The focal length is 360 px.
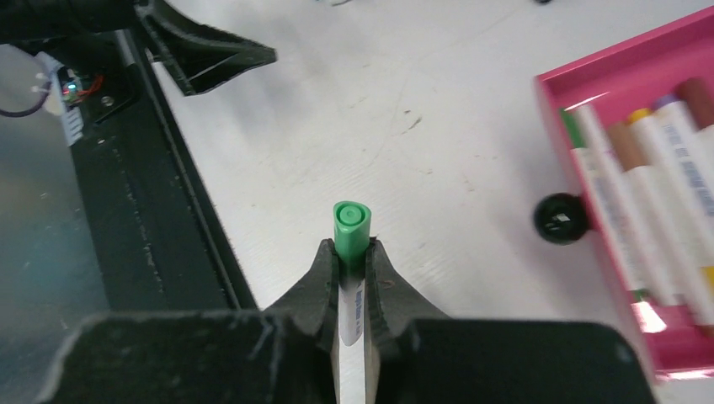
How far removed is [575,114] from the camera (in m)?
0.227

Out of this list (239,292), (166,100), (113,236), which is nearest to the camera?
(239,292)

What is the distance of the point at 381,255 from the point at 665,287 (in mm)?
169

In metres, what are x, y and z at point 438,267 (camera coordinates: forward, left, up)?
(0.330, -0.073, -0.056)

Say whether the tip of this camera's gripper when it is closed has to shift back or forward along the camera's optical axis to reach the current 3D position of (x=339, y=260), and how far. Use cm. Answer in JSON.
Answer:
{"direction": "back", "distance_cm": 3.0}

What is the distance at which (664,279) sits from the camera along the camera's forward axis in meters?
0.189

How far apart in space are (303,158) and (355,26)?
0.571ft

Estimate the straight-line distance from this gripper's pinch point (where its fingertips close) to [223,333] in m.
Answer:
0.117

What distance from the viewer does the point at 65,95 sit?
1.693 ft

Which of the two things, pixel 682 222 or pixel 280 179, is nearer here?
pixel 682 222

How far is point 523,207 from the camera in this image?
1.074 feet

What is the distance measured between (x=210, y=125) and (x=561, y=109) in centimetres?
37.1

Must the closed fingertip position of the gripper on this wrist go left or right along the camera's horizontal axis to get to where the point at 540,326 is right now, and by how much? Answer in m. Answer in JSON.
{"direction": "right", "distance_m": 0.018}

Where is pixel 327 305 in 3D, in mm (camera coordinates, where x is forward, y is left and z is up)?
(82, 7, -23)

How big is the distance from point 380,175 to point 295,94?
147 mm

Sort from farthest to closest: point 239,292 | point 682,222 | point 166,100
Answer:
point 166,100
point 239,292
point 682,222

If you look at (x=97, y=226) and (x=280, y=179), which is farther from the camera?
(x=97, y=226)

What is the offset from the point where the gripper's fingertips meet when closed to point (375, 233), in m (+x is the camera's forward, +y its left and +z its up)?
(0.202, -0.018, -0.010)

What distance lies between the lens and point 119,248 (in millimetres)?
416

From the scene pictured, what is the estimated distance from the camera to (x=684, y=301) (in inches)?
7.30

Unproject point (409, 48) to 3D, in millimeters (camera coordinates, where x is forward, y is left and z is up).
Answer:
(402, -58, 174)

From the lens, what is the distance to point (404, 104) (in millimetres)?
384

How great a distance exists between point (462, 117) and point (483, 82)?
0.045 metres

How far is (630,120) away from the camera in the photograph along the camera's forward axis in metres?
0.215

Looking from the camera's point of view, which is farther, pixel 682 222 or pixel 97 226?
pixel 97 226

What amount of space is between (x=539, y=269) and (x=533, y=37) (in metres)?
0.238

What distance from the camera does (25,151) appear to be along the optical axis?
0.500 meters
